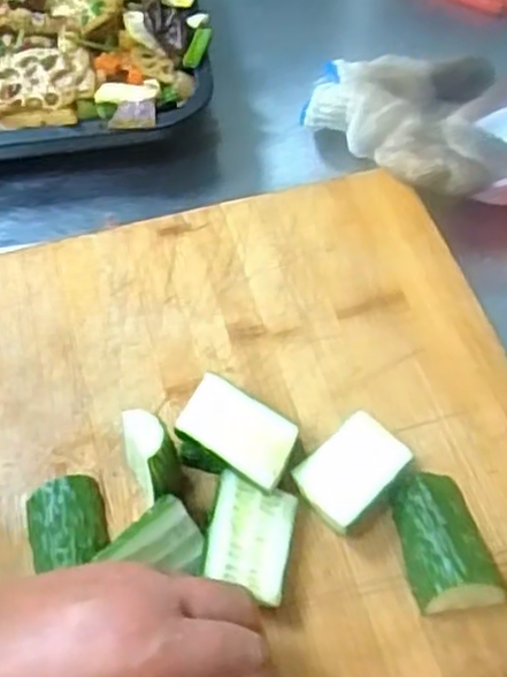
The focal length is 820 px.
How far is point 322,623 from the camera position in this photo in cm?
37.2

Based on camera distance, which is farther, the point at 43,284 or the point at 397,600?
the point at 43,284

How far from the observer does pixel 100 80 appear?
0.520 metres

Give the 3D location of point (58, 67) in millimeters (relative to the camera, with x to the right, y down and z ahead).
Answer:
(-128, -177, 515)

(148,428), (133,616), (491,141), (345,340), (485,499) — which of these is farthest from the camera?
(491,141)

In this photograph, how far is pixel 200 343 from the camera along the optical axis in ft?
1.452

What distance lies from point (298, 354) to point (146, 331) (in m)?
0.084

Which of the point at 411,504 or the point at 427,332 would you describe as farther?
the point at 427,332

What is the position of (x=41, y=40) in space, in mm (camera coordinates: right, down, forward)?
(-144, -202, 533)

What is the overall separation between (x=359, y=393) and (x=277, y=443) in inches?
2.78

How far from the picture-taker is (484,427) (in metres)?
0.420

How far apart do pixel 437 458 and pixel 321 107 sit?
24.8 cm

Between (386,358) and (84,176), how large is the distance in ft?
0.827

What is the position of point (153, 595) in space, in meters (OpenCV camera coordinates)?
(-0.036, 0.092, 0.302)

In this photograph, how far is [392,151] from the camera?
0.510 metres

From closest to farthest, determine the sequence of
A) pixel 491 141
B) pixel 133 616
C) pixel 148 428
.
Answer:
pixel 133 616 → pixel 148 428 → pixel 491 141

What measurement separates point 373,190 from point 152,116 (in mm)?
149

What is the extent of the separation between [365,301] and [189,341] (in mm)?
101

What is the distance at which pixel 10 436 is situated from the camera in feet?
1.347

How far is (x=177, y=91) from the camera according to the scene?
1.746 ft

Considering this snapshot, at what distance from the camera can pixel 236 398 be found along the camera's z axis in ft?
1.258

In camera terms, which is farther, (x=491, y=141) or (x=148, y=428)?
(x=491, y=141)

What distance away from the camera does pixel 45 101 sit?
511mm
